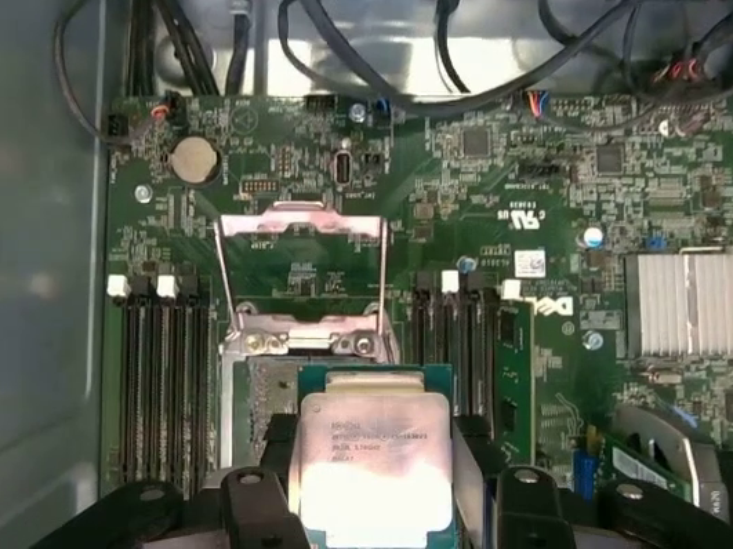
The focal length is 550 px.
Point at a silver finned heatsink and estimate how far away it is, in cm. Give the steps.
Pixel: (688, 311)
Edges: (686, 254), (686, 355)
Apparent size = 355 − 254 = 101 px
Real size ≈ 4.1 cm
Depth = focal length × real size / apparent size = 550 × 4.1 / 101 = 22.3 cm
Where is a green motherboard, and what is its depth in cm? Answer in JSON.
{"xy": [525, 210], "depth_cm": 23.8}
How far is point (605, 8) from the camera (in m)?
0.259
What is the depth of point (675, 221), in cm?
23.5
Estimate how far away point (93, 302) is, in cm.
23.2
